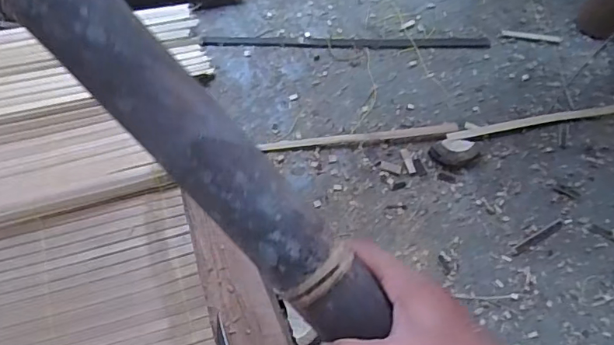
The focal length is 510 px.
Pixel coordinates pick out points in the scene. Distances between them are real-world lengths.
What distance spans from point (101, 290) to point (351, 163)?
0.36m

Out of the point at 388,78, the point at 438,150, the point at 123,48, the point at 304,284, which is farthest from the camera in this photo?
the point at 388,78

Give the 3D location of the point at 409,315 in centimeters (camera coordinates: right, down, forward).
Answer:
(6.7, 9.4, 33.6)

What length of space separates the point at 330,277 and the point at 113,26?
0.660 feet

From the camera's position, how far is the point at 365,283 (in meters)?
0.34

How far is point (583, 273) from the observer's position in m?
0.65

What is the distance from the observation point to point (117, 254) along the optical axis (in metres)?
0.59

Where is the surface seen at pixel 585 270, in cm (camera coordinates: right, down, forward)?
(35.1, 12.4, 65.3)

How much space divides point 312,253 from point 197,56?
0.52m

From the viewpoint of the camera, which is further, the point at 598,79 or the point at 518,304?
the point at 598,79

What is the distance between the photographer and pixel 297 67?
777mm

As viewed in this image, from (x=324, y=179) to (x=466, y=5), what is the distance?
38.6cm

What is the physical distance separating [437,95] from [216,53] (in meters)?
0.34

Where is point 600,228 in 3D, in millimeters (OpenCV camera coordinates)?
(381, 72, 673)

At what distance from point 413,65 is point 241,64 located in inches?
10.35

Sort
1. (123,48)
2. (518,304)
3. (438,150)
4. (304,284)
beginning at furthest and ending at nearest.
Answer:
(438,150) → (518,304) → (304,284) → (123,48)

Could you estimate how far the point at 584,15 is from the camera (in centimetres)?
79.9

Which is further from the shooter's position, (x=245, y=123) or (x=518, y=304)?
(x=245, y=123)

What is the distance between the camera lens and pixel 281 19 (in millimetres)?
813

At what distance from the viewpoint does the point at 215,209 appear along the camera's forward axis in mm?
318

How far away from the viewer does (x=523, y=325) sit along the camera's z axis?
0.62m

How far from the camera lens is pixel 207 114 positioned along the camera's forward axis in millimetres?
310

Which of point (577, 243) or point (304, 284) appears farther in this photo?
point (577, 243)
